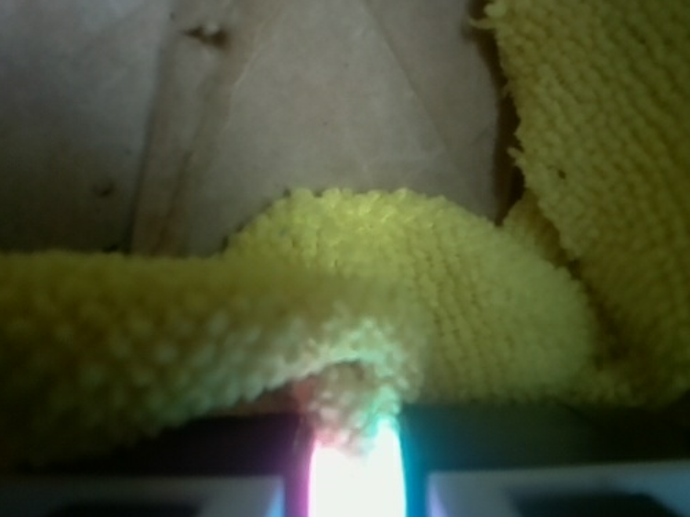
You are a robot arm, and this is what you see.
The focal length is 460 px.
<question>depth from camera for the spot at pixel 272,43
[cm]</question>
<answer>6.4cm</answer>
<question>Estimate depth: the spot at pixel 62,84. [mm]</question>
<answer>59mm</answer>
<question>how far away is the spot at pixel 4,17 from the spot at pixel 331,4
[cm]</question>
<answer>4.4cm</answer>
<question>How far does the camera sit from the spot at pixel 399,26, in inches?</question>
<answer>2.5in</answer>
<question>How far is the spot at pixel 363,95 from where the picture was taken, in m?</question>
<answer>0.061m</answer>
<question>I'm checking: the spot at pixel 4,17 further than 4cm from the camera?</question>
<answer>yes</answer>
